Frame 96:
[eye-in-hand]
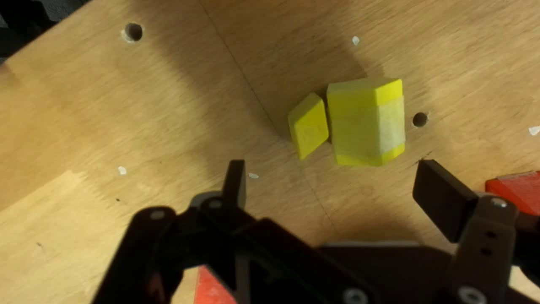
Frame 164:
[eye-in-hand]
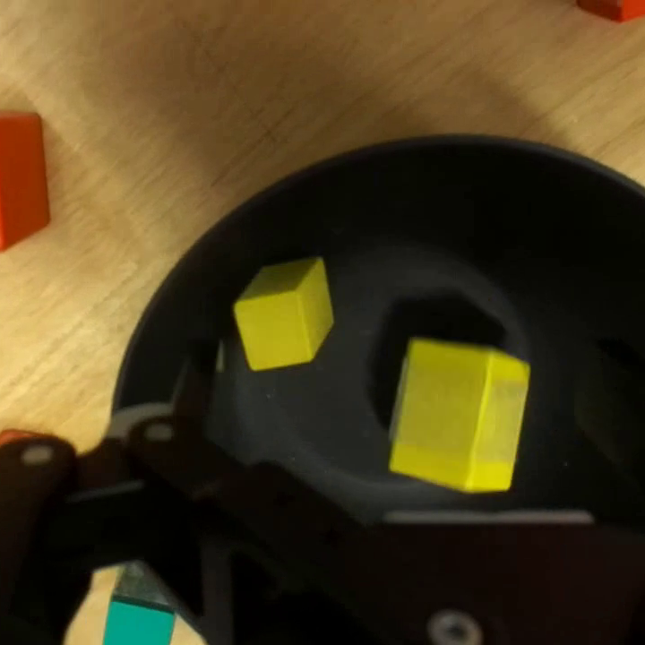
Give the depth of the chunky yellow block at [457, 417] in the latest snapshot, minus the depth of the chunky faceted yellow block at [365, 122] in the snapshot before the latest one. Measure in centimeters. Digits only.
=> 3.8
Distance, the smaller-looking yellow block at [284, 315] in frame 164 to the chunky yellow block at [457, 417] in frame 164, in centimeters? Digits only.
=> 6.0
